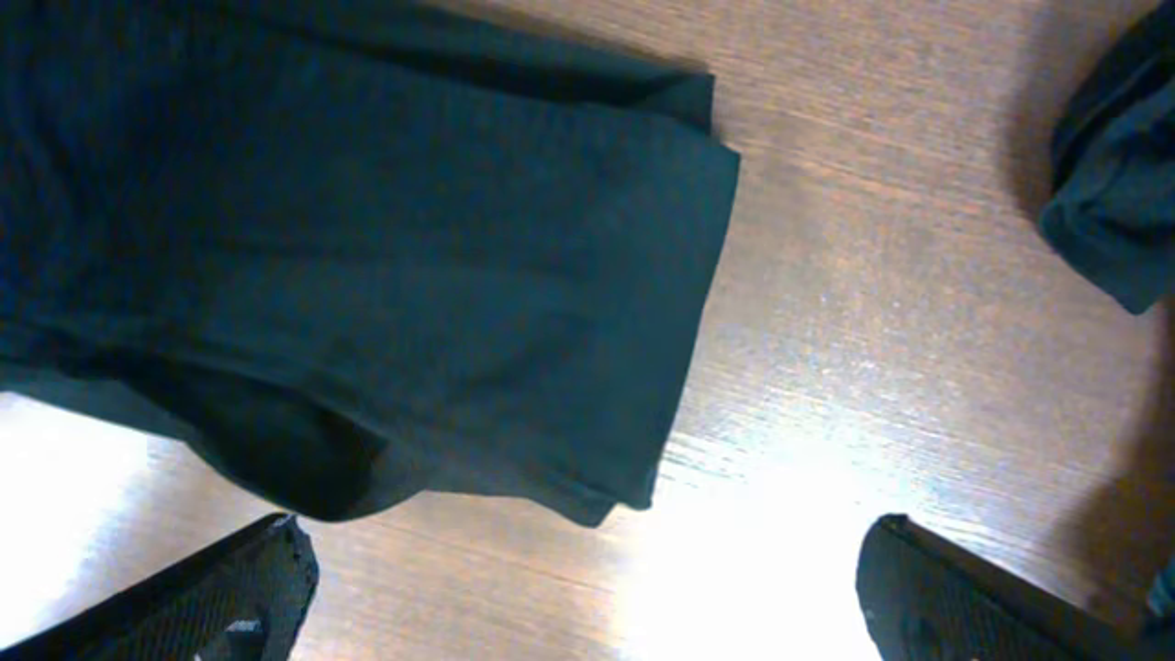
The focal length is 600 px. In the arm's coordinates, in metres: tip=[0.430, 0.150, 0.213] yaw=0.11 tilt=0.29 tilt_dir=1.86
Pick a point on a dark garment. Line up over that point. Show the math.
Dark garment: at (364, 208)
Spot straight below the gripper: (606, 336)
Error right in the image ~ -0.127 m
Error up in the image ~ 0.065 m
Image right, in the arm's axes = (cos(yaw), sin(yaw)) = (cos(0.11), sin(0.11)) = (0.994, 0.110)
Image up, in the arm's axes = (-sin(yaw), cos(yaw)) = (-0.110, 0.994)
Move = error right * image right + error up * image up = -0.127 * (0.994, 0.110) + 0.065 * (-0.110, 0.994) = (-0.133, 0.051) m
New position = tip + move = (0.430, 0.150) + (-0.133, 0.051) = (0.297, 0.201) m
Length of the move = sqrt((-0.133)**2 + 0.051**2) = 0.142 m
Lined up before the move (within 0.02 m)? 0.142 >= 0.02, so no
